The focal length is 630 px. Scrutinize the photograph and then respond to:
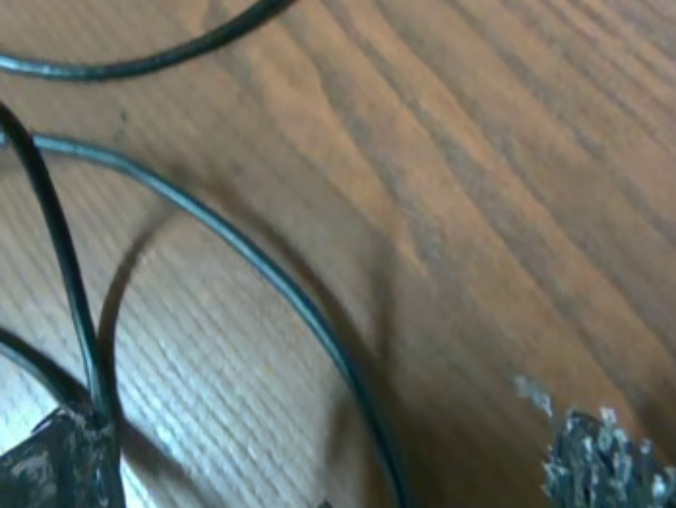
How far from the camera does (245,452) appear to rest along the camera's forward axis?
154 millimetres

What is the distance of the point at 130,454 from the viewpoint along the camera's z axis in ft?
0.51

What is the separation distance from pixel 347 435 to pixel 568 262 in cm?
7.0

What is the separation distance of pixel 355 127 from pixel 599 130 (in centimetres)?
6.4

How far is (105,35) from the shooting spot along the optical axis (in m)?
0.19

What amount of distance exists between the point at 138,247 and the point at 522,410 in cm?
10.8

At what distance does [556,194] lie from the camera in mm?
165

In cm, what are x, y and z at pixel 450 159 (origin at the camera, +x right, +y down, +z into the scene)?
(3.0, -2.5, 16.9)

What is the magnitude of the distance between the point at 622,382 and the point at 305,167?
0.315ft

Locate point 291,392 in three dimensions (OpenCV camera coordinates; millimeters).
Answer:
(-12, 35, 157)

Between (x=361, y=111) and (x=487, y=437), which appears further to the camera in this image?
(x=361, y=111)

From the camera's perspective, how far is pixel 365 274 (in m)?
0.16

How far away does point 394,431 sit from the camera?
153mm

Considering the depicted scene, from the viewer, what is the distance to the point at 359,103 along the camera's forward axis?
17.6cm

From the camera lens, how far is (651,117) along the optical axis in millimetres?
168

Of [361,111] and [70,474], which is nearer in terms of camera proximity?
[70,474]

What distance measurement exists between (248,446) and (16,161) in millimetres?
108

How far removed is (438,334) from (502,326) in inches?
0.62

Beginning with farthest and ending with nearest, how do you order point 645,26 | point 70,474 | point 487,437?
point 645,26 > point 487,437 > point 70,474

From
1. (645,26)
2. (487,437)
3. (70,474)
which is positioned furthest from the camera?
(645,26)

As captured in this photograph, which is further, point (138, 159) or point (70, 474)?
point (138, 159)

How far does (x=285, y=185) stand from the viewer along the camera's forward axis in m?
0.17

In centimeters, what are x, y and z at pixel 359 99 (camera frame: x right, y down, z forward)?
(0.6, -4.3, 17.6)
